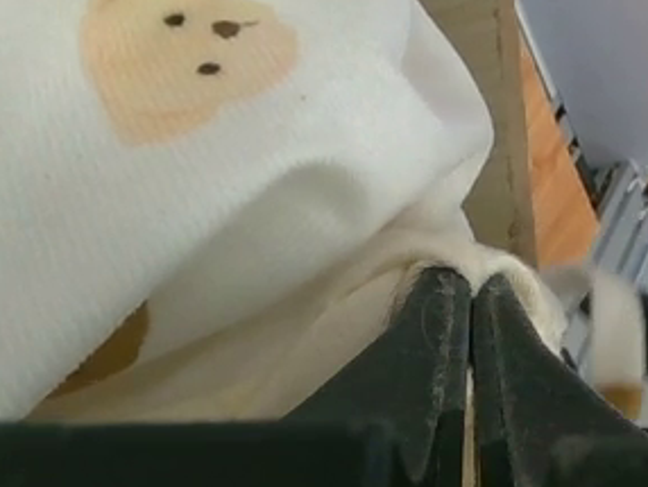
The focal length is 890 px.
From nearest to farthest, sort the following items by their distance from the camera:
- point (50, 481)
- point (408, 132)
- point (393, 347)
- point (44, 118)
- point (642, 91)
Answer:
point (50, 481), point (393, 347), point (44, 118), point (408, 132), point (642, 91)

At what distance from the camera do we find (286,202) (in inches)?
5.45

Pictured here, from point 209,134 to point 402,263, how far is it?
0.037m

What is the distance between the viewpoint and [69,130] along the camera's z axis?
0.421 ft

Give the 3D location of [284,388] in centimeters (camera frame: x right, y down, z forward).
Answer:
(-0.5, 2.2, 13.9)

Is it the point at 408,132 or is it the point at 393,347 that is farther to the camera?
the point at 408,132

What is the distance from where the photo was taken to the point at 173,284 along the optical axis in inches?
5.42

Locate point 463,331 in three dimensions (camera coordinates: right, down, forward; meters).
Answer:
(0.018, 0.011, 0.111)

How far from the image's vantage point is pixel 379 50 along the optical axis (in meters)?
0.158

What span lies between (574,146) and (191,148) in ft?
1.980

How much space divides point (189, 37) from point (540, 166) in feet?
1.554

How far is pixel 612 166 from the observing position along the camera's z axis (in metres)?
0.711

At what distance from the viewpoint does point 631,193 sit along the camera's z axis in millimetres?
696

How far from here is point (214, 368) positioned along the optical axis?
0.478 feet

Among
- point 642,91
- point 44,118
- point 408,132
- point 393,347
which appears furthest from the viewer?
point 642,91

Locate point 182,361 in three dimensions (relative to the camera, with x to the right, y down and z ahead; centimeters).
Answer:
(-2.2, 1.8, 14.6)

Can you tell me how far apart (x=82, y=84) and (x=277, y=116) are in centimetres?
2.8

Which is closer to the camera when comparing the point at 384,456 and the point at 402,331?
the point at 384,456

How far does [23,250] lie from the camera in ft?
0.415

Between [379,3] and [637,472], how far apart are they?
0.143 metres

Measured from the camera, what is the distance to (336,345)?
0.138 m

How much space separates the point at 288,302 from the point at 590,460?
112 millimetres

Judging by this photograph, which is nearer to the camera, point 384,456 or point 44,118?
point 384,456
